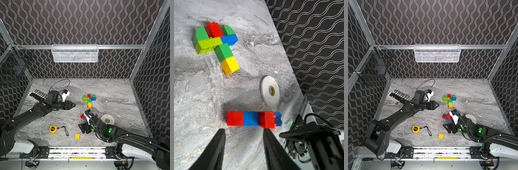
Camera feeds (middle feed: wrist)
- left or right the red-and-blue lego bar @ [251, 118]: right
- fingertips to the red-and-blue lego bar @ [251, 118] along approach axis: 10.5 cm
